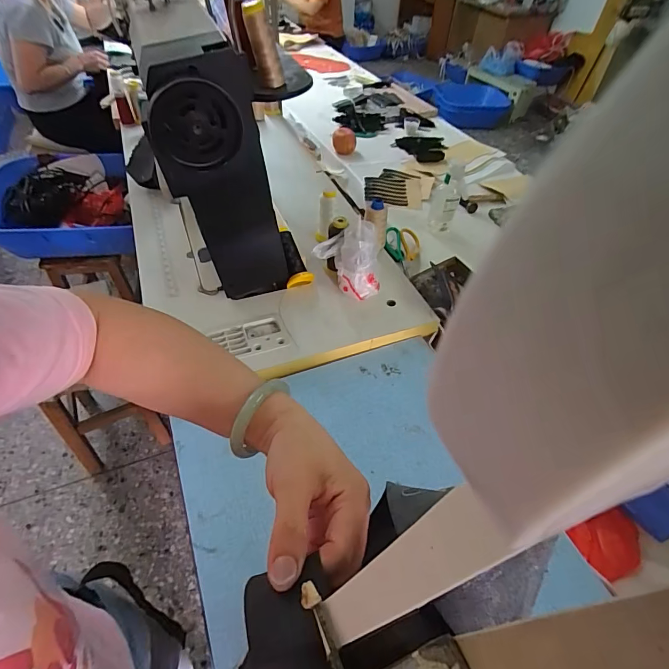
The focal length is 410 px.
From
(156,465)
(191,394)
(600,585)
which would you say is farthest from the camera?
(156,465)

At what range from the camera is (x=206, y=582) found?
0.524 m

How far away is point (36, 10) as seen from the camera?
150.8 centimetres

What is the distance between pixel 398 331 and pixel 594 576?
47.3cm

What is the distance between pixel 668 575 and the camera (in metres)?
0.600

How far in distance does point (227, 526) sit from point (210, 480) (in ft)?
0.241

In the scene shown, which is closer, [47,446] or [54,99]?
[47,446]

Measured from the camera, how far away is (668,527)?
0.602 meters

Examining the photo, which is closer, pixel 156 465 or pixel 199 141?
pixel 199 141

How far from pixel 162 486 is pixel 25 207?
3.367ft

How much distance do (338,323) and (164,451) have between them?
100.0 cm

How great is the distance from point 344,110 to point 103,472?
5.691 feet

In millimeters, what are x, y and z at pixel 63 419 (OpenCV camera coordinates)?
(-760, 239, 1152)

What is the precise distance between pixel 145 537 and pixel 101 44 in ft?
7.372

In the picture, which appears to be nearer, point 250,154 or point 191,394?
point 191,394

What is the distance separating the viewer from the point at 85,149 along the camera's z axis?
5.846 feet

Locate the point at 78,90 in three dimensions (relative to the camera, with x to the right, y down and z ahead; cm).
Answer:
(-104.7, -99.4, 167.5)

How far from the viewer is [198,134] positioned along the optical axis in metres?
0.538

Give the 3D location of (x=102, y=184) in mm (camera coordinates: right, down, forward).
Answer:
(-879, -566, 1551)

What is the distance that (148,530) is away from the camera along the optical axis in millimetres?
1281

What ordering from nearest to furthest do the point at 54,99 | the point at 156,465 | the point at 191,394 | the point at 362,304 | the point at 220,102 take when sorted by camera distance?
the point at 191,394 → the point at 220,102 → the point at 362,304 → the point at 156,465 → the point at 54,99

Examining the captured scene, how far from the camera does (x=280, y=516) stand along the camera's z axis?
0.775 feet

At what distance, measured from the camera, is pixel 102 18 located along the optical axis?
5.712ft
